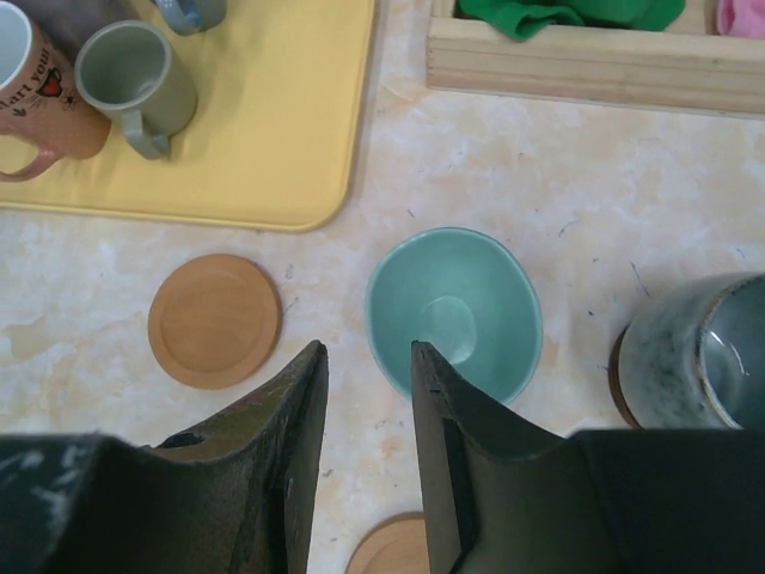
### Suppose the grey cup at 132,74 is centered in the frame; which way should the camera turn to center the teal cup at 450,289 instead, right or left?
Right.

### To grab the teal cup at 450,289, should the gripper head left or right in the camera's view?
Right.

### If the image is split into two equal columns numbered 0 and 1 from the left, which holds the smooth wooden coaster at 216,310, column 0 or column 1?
Column 0.

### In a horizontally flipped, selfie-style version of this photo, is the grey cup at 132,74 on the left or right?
Right.

